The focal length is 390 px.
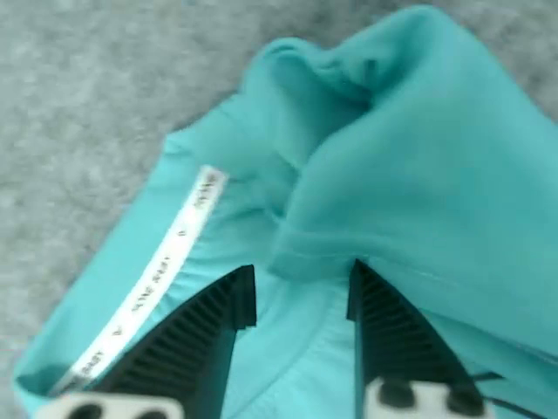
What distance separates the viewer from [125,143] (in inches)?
5.66

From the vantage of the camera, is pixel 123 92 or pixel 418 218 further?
pixel 123 92

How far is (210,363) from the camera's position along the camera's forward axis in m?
0.09

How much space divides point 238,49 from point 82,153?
70mm

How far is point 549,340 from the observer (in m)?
0.12

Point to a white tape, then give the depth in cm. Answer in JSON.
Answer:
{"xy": [166, 262], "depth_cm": 14.6}

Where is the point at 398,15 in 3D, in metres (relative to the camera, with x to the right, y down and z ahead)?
(0.034, -0.055, 0.111)

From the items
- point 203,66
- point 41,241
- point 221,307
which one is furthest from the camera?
point 41,241

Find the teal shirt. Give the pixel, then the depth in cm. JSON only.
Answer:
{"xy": [418, 157], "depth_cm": 11.4}

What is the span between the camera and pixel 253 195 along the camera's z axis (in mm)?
138

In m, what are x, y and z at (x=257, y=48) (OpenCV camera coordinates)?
(-0.007, -0.054, 0.131)

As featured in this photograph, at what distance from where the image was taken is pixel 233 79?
0.13 metres

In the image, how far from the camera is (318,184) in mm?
118

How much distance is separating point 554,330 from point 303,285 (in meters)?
0.07

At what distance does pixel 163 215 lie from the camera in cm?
14.4

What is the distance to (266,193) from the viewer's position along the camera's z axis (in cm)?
13.6

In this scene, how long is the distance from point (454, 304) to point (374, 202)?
41 mm

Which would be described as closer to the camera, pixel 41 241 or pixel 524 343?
pixel 524 343

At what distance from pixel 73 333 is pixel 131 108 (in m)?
0.09
